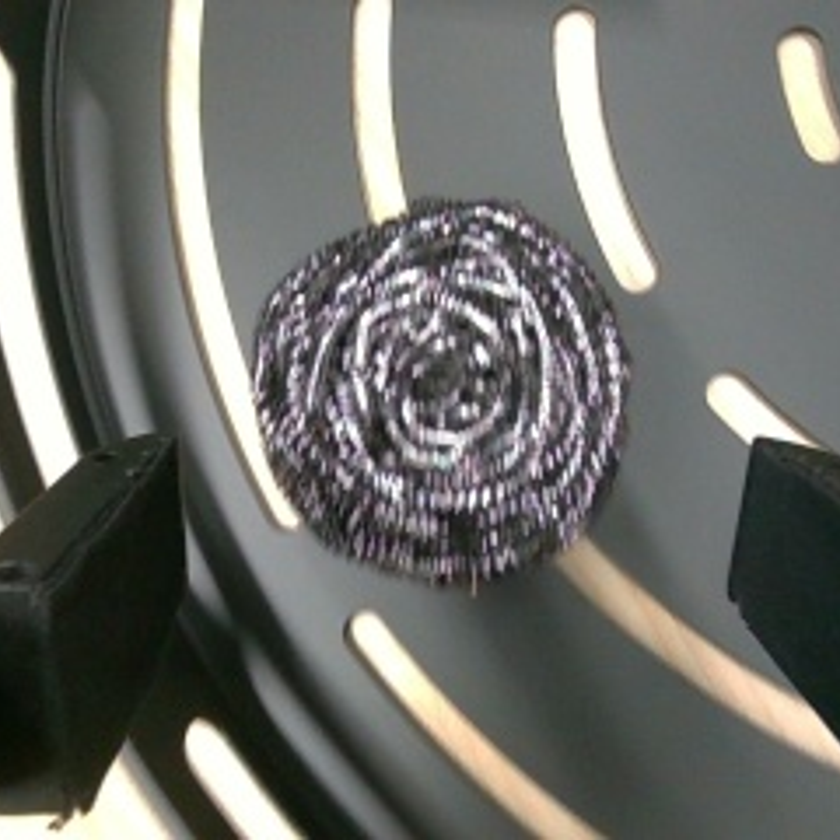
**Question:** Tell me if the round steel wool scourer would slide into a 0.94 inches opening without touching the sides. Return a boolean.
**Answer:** False

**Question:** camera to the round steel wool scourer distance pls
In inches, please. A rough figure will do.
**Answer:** 4

